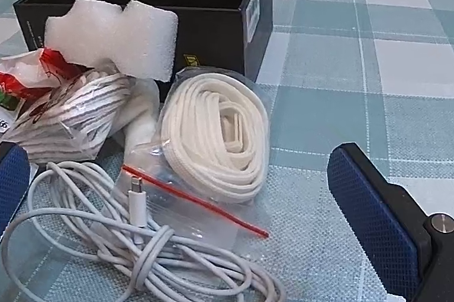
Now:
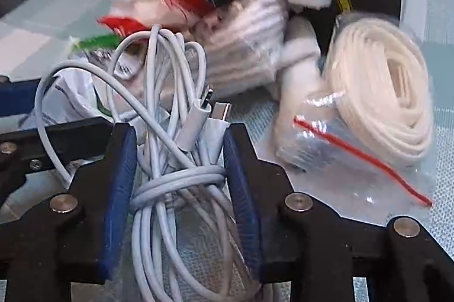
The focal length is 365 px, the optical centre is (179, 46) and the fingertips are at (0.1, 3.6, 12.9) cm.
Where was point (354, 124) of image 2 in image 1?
[179, 170]
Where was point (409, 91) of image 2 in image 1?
[243, 136]
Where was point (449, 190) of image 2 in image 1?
[290, 222]
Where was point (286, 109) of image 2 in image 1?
[126, 158]
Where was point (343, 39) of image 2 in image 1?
[177, 94]
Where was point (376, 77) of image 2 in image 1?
[205, 126]
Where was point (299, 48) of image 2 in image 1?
[140, 105]
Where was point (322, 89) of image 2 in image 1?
[154, 139]
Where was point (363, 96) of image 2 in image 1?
[189, 144]
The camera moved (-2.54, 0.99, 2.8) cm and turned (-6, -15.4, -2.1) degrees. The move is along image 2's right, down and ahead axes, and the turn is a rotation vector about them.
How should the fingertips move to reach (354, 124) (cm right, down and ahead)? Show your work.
Match in image 1: (179, 170)
Lens distortion: too large to triangulate
Depth by eye: about 12.1 cm
Right of the camera: about 6.4 cm
Down from the camera: about 2.9 cm
From the fingertips = (right, down, depth) - fingertips = (6.4, 2.9, 12.1) - (0.1, 3.6, 12.9) = (6.3, -0.7, -0.8) cm
Is that point where the fingertips would close? no
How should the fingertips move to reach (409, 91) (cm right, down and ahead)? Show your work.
Match in image 1: (243, 136)
Lens distortion: too large to triangulate
Depth by eye: about 13.9 cm
Right of the camera: about 10.4 cm
Down from the camera: about 2.0 cm
From the fingertips = (right, down, depth) - fingertips = (10.4, 2.0, 13.9) - (0.1, 3.6, 12.9) = (10.3, -1.6, 1.0) cm
Is that point where the fingertips would close? no
